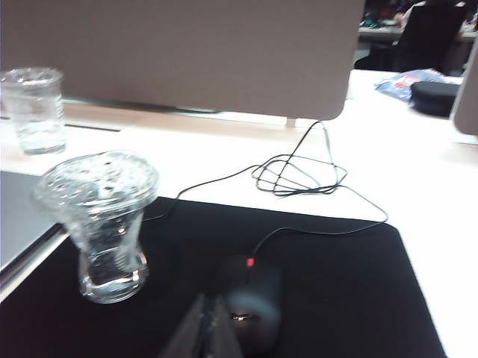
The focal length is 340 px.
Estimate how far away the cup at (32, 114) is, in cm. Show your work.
Physical size: about 13.3 cm
Edge pixels: (30, 68), (34, 154)
Size in pixels = sqrt((34 - 30)^2 + (154 - 68)^2) = 86 px
Depth = focal length * physical size / size in pixels = 340 * 13.3 / 86 = 52.6 cm
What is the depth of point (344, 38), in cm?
60.7
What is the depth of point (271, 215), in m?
0.415
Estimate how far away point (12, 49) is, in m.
0.758
